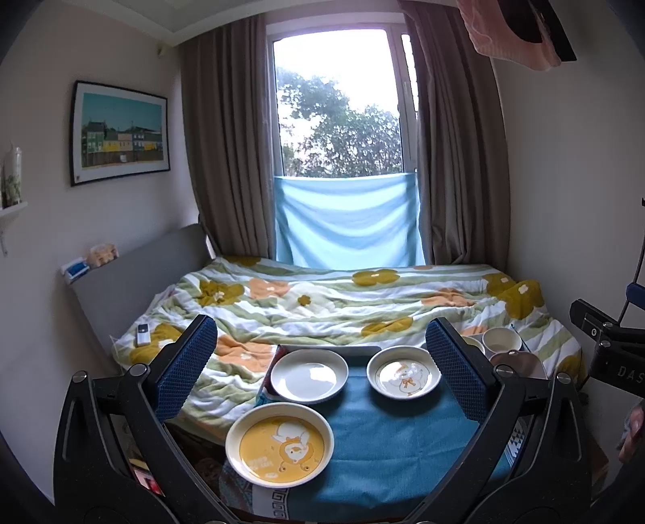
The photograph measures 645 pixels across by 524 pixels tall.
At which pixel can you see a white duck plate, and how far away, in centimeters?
[404, 377], 50.7 centimeters

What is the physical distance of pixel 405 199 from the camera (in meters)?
1.663

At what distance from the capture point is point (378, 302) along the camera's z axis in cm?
118.8

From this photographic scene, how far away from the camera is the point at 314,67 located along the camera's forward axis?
57.98 inches

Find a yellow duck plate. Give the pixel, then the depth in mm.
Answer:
(279, 443), 359 mm

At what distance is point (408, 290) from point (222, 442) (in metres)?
1.102

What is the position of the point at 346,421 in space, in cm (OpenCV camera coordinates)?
(4.8, 35.7, 41.5)

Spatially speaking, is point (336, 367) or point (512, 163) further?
point (512, 163)

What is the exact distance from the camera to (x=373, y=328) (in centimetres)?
101.1

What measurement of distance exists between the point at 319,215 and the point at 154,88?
148.2cm

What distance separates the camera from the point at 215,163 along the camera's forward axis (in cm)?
153.1

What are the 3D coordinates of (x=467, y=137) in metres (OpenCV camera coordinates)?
(0.918, -0.691, 1.277)

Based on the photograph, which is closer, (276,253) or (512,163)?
(512,163)

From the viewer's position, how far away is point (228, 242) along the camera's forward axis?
5.636ft

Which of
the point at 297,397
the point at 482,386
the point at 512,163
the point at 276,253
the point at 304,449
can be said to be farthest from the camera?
the point at 276,253

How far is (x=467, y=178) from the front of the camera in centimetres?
135.9

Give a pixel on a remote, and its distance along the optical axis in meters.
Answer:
(142,333), 0.758 meters

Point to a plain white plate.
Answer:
(309, 375)

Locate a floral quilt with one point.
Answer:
[343,306]

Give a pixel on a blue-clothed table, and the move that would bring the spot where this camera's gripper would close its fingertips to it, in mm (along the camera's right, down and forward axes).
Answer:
(383, 439), offset (115, 333, 226)

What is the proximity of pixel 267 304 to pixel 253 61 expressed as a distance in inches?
60.61

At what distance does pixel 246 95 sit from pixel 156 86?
0.640 m

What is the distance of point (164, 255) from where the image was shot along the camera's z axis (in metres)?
1.218
